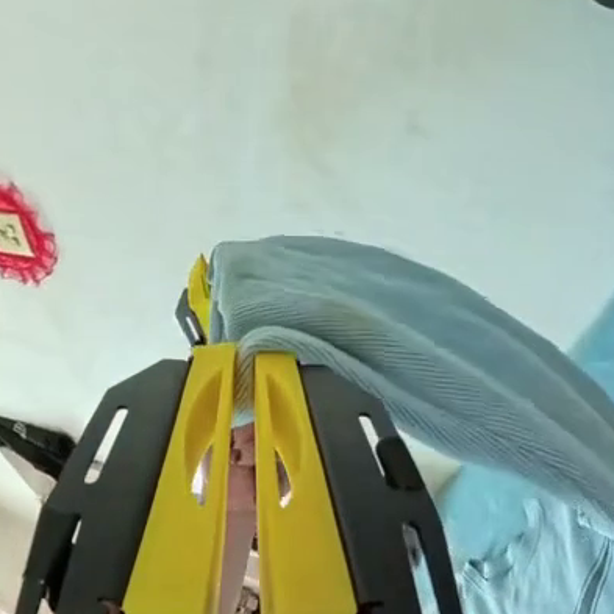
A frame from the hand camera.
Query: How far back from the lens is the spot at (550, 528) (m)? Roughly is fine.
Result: 0.62 m.
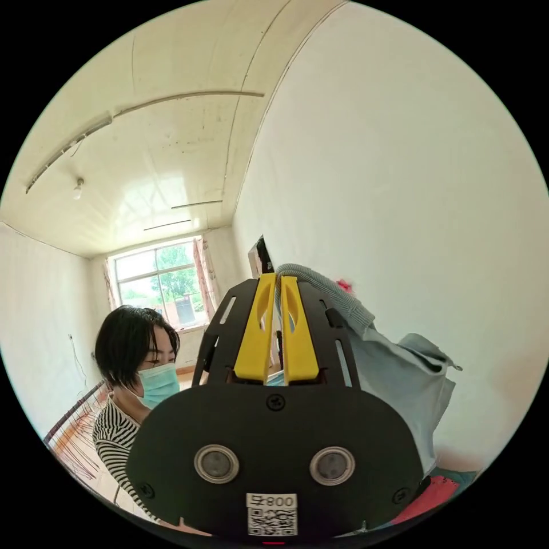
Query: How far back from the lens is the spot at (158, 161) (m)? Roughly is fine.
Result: 1.20 m.
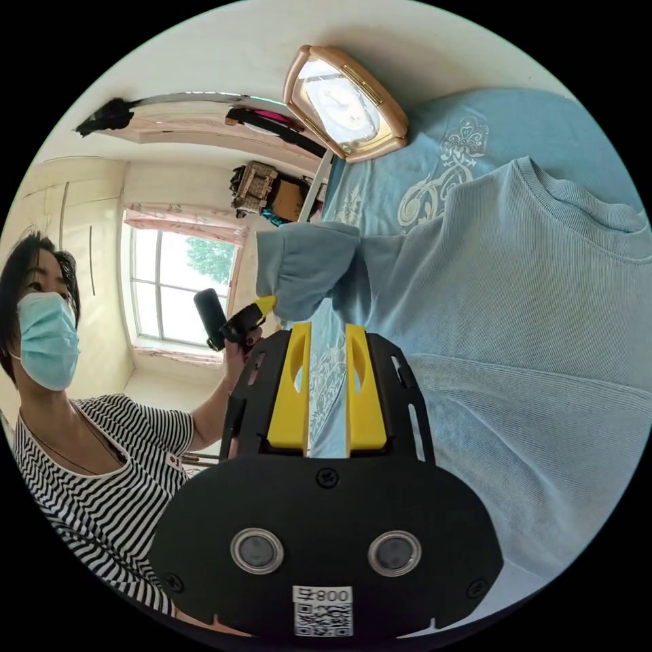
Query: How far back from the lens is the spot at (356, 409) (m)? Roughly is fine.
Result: 0.07 m.
